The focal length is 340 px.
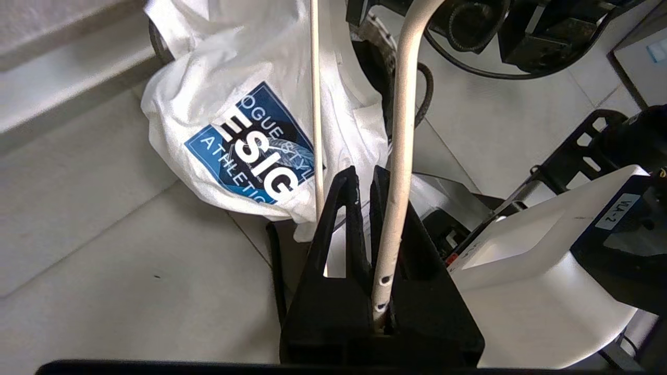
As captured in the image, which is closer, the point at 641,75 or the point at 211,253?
the point at 211,253

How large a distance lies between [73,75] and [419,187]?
707 millimetres

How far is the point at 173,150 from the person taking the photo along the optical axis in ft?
1.505

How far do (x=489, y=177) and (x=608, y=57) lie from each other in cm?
74.3

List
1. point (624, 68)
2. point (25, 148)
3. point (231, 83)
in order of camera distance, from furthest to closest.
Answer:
point (624, 68) > point (25, 148) > point (231, 83)

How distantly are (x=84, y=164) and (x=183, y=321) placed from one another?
40.5 cm

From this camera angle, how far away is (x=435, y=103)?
1.007 meters

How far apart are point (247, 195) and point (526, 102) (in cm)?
103.4

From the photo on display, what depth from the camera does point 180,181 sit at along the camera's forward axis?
2.624ft

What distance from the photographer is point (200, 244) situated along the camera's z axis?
792 millimetres

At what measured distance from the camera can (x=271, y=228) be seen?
0.831 m

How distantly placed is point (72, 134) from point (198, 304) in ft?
1.518

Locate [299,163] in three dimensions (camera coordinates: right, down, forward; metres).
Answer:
(-0.047, -0.039, 0.485)

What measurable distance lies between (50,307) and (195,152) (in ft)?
1.767

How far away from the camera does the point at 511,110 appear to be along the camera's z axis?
3.585ft

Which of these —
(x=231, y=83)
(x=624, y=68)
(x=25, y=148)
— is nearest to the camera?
(x=231, y=83)

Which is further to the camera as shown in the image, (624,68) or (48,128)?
(624,68)

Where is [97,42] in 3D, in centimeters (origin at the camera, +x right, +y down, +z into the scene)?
(-42.6, -26.7, 61.5)

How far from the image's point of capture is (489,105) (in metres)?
1.068

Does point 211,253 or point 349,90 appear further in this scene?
point 211,253

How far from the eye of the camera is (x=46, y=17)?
512mm

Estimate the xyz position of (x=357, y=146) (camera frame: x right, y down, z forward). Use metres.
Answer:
(0.036, -0.065, 0.495)

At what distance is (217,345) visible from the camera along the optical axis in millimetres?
778
